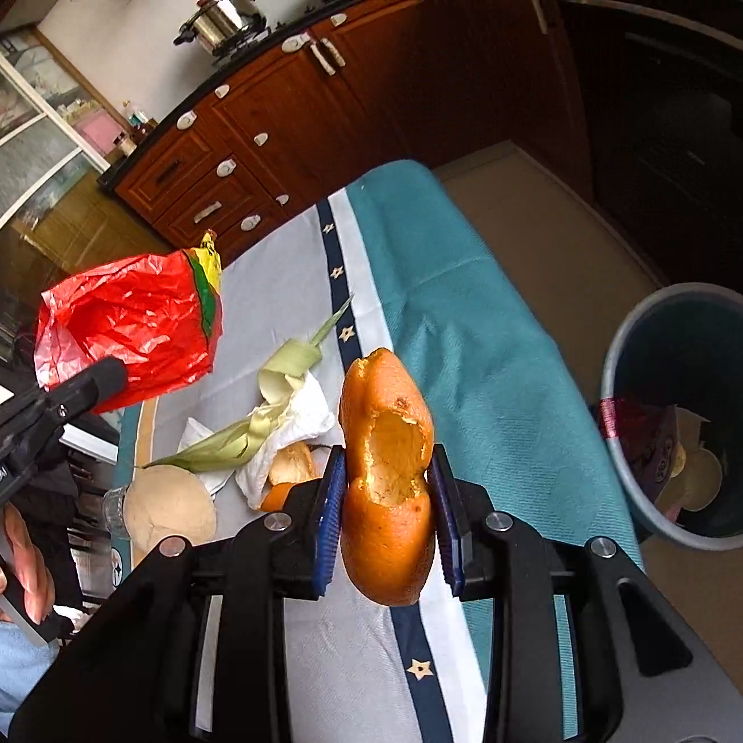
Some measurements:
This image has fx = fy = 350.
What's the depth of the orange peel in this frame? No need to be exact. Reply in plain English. The orange peel sits about 10 centimeters away.
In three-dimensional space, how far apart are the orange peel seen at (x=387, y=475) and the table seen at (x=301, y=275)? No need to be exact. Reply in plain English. Best guess: 34 centimeters.
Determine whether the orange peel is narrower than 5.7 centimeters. yes
